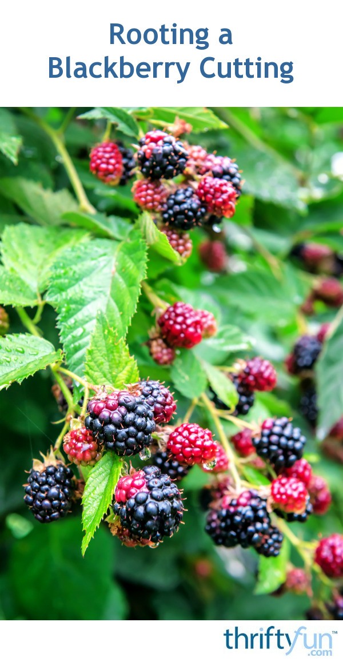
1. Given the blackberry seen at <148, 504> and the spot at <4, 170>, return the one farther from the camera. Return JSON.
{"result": "spot at <4, 170>"}
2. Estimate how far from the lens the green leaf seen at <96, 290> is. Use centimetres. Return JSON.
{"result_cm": 32}
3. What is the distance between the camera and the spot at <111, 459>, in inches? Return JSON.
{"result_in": 11}
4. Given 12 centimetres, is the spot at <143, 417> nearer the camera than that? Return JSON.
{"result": false}
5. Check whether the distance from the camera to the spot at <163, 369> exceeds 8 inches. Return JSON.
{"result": true}
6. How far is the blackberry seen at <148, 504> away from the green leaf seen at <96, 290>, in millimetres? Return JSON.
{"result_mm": 92}
